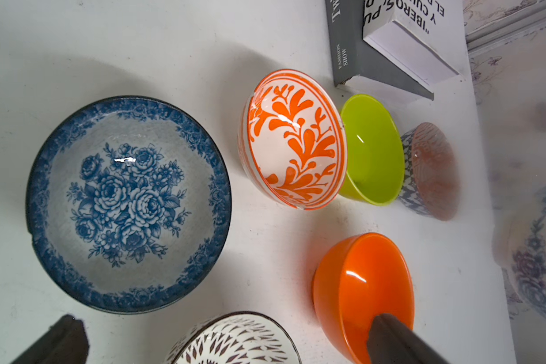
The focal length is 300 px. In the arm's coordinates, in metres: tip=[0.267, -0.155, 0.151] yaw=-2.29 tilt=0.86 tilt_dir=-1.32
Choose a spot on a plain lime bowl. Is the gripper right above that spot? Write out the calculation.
Plain lime bowl: at (374, 146)
Where the gripper would land: (133, 279)
Error right in the image: about 0.278 m
Error up in the image: about 0.116 m
Image right, in the arm's axes = (cos(yaw), sin(yaw)) = (cos(-2.29), sin(-2.29)) = (-0.659, -0.752)
Image up, in the arm's axes = (-sin(yaw), cos(yaw)) = (0.752, -0.659)
Move = error right * image right + error up * image up = 0.278 * (-0.659, -0.752) + 0.116 * (0.752, -0.659) = (-0.096, -0.286) m
Target = tip + move = (0.267, -0.155) + (-0.096, -0.286) = (0.171, -0.441) m
Length of the move = sqrt((-0.096)^2 + (-0.286)^2) = 0.302 m
Lined up (within 0.02 m)? 0.302 >= 0.02, so no
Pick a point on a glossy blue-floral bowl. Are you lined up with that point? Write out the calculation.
Glossy blue-floral bowl: at (127, 191)
Where the gripper would land: (133, 279)
Error right in the image: about -0.001 m
Error up in the image: about 0.054 m
Image right, in the arm's axes = (cos(yaw), sin(yaw)) = (cos(-2.29), sin(-2.29)) = (-0.659, -0.752)
Image up, in the arm's axes = (-sin(yaw), cos(yaw)) = (0.752, -0.659)
Move = error right * image right + error up * image up = -0.001 * (-0.659, -0.752) + 0.054 * (0.752, -0.659) = (0.041, -0.035) m
Target = tip + move = (0.267, -0.155) + (0.041, -0.035) = (0.308, -0.190) m
Length of the move = sqrt(0.041^2 + (-0.035)^2) = 0.054 m
Lined up (within 0.02 m)? 0.054 >= 0.02, so no
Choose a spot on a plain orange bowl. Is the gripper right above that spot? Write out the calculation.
Plain orange bowl: at (363, 281)
Where the gripper would land: (133, 279)
Error right in the image: about 0.242 m
Error up in the image: about -0.025 m
Image right, in the arm's axes = (cos(yaw), sin(yaw)) = (cos(-2.29), sin(-2.29)) = (-0.659, -0.752)
Image up, in the arm's axes = (-sin(yaw), cos(yaw)) = (0.752, -0.659)
Move = error right * image right + error up * image up = 0.242 * (-0.659, -0.752) + (-0.025) * (0.752, -0.659) = (-0.178, -0.166) m
Target = tip + move = (0.267, -0.155) + (-0.178, -0.166) = (0.089, -0.321) m
Length of the move = sqrt((-0.178)^2 + (-0.166)^2) = 0.243 m
Lined up (within 0.02 m)? 0.243 >= 0.02, so no
